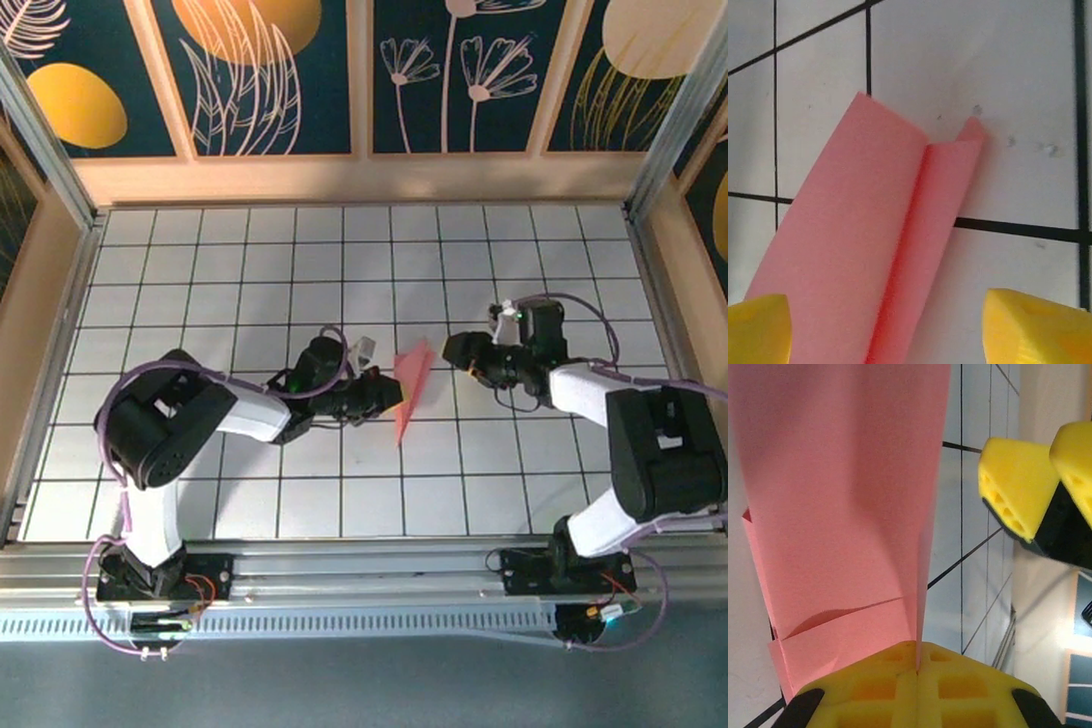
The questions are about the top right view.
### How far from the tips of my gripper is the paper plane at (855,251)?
0.063 m.

